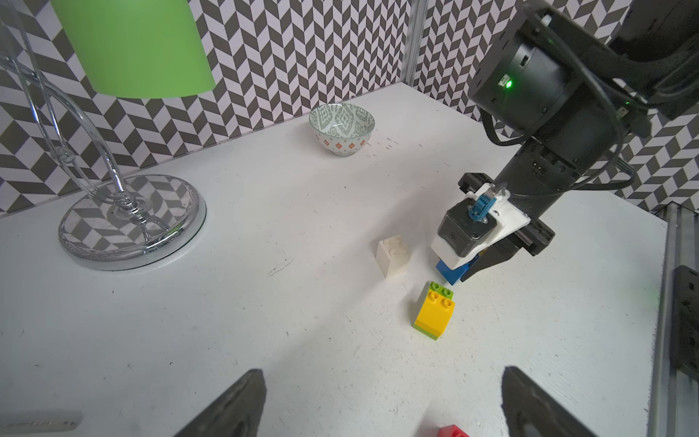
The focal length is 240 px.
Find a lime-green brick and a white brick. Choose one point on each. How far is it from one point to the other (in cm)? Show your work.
Lime-green brick: pixel (441, 289), depth ≈ 27.9 cm
White brick: pixel (393, 255), depth ≈ 29.7 cm
Gap across the image ≈ 6.3 cm
Depth gap = 29.7 - 27.9 = 1.8 cm
Distance = √(gap across the image² + depth gap²) = √(6.3² + 1.8²) = 6.6 cm
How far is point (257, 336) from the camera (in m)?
0.253
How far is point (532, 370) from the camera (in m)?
0.271
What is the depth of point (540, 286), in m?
0.340
